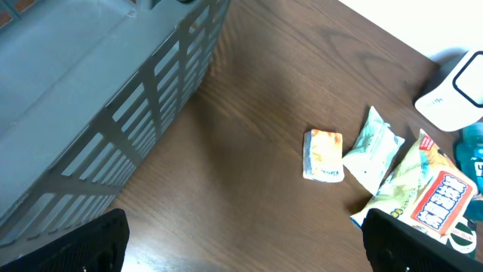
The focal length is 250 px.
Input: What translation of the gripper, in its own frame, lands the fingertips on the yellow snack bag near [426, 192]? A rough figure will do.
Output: Go 26 cm to the right, 15 cm down and 21 cm forward.
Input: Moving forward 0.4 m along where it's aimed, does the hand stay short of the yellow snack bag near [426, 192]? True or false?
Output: false
